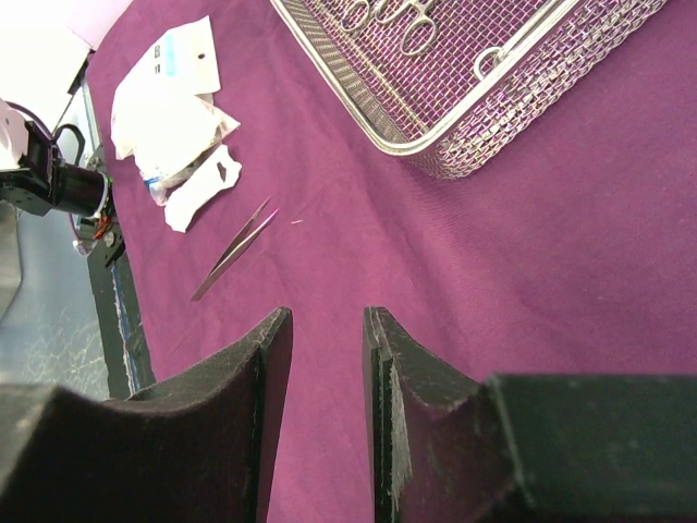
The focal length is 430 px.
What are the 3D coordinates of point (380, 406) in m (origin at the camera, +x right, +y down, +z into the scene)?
(0.007, 0.031, 0.094)

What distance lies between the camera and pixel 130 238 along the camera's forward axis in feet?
1.689

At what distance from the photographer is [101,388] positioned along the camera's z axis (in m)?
0.508

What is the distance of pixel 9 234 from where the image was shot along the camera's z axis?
80.9 centimetres

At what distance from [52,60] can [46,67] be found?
0.017 metres

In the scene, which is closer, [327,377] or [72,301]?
[327,377]

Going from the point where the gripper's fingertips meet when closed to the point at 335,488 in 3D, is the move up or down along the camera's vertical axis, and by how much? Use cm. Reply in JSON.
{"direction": "down", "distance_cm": 13.2}

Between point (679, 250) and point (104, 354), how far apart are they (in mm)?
566

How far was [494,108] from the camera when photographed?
0.208 metres

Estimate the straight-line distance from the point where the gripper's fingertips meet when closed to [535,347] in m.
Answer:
0.132

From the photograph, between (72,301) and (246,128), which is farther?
(72,301)

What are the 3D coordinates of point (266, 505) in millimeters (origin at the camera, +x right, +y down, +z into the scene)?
(-19, 56, 99)

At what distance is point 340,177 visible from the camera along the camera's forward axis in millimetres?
327

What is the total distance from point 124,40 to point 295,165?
47.7 cm

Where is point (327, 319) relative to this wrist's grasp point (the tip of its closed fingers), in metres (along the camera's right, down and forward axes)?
(-0.008, 0.023, 0.163)

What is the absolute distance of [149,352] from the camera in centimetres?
45.4

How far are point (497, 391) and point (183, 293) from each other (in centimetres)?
43.2

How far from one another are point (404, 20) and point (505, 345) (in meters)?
0.241

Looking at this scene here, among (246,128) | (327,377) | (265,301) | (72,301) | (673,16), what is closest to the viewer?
(673,16)

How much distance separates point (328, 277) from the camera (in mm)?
318

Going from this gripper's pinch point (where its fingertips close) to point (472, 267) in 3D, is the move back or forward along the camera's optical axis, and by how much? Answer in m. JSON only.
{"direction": "forward", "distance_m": 0.102}

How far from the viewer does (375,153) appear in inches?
12.14

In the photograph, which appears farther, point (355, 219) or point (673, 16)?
point (355, 219)

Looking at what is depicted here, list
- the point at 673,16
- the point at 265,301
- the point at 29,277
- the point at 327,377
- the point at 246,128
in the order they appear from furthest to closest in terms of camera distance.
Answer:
the point at 29,277 > the point at 246,128 > the point at 265,301 > the point at 327,377 > the point at 673,16

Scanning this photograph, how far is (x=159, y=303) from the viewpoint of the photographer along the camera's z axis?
452 millimetres

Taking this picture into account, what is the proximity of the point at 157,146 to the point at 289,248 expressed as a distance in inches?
7.74

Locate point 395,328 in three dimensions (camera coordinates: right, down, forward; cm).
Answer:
(1.3, 1.7, 11.8)
